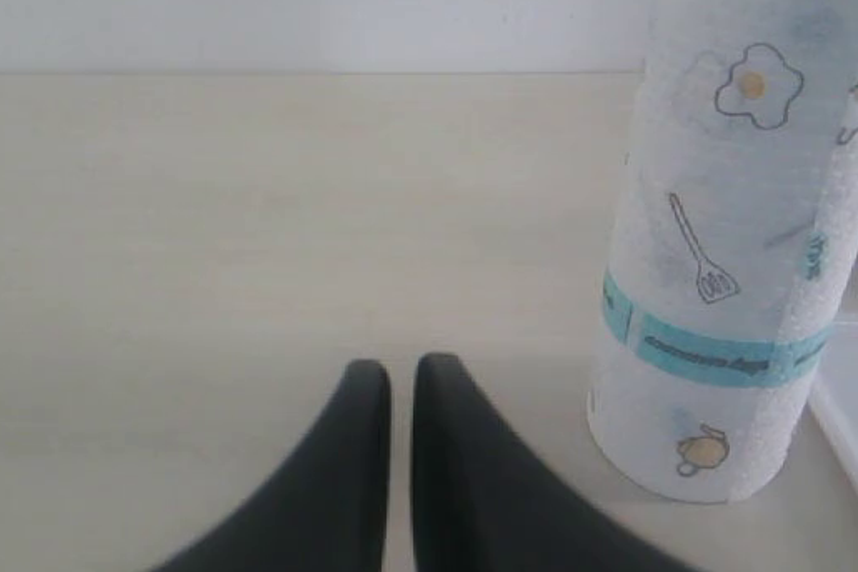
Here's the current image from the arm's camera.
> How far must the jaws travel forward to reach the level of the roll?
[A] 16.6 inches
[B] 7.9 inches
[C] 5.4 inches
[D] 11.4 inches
C
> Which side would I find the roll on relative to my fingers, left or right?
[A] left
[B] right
B
